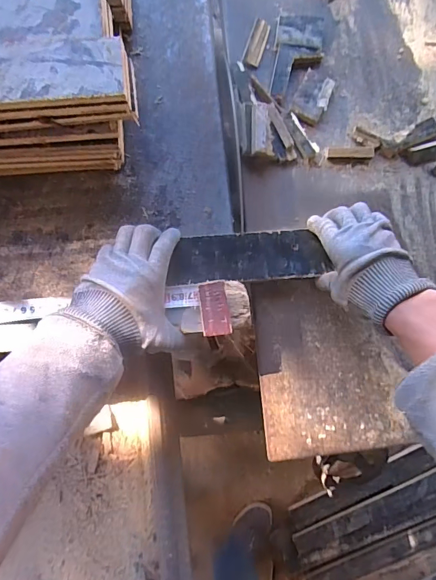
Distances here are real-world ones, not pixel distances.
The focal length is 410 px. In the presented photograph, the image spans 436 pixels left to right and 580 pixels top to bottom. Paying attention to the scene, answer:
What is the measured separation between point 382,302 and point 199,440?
2.714 ft

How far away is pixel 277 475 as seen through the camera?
112.2 cm

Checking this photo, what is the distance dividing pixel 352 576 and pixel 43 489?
1038 mm

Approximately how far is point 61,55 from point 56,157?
111 mm

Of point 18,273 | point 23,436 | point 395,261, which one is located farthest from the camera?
point 18,273

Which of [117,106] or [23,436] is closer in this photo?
[23,436]

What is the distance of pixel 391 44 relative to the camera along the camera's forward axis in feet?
1.859

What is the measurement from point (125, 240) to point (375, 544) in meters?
1.204

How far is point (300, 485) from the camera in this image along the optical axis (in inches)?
44.55

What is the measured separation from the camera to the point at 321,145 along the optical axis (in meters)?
0.556

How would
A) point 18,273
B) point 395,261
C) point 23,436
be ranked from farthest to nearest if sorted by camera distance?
point 18,273, point 395,261, point 23,436

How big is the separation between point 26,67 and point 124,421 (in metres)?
0.435

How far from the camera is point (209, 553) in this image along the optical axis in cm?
119.5

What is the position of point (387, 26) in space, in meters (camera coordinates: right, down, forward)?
(0.233, -0.363, 0.568)

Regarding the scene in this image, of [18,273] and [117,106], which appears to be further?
[18,273]

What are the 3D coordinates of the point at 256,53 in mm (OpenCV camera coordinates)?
(51, -316, 551)

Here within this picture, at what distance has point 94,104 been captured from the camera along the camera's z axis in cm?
41.4

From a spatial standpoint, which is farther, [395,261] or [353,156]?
[353,156]

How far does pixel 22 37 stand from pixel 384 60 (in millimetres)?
454

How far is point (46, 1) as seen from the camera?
416mm

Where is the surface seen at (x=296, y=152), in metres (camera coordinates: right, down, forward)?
(0.103, -0.180, 0.542)

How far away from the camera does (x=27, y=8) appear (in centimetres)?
41.6

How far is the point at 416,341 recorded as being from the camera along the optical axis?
0.373m
